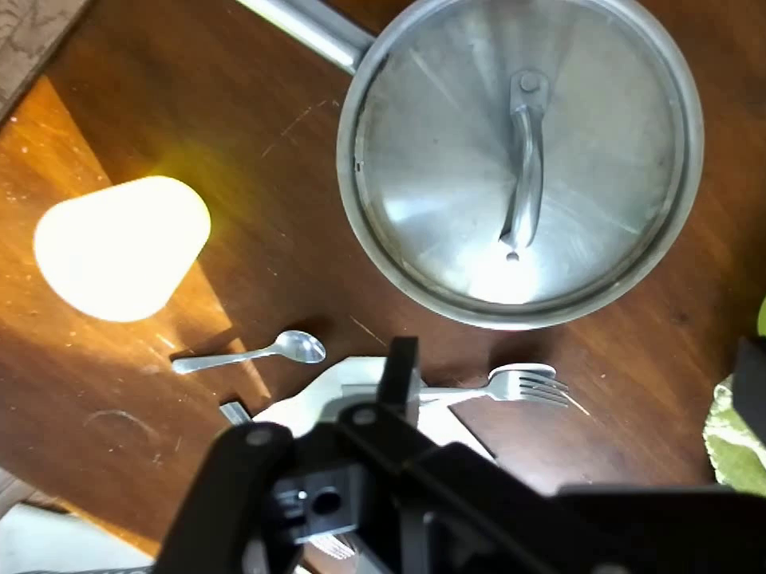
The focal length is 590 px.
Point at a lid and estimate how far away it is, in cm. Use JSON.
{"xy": [450, 143], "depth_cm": 30.0}
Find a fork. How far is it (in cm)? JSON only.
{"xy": [517, 387], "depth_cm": 46.8}
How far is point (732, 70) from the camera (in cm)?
36.1
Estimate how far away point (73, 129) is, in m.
0.389
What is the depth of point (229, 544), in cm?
8.1
